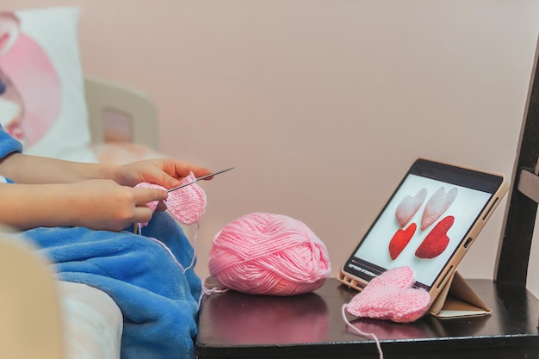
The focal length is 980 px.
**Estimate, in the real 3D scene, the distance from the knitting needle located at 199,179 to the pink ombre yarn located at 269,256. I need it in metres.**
0.13 metres

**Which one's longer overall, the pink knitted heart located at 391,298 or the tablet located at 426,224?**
the tablet

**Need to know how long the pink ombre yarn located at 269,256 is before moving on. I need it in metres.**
0.15 metres

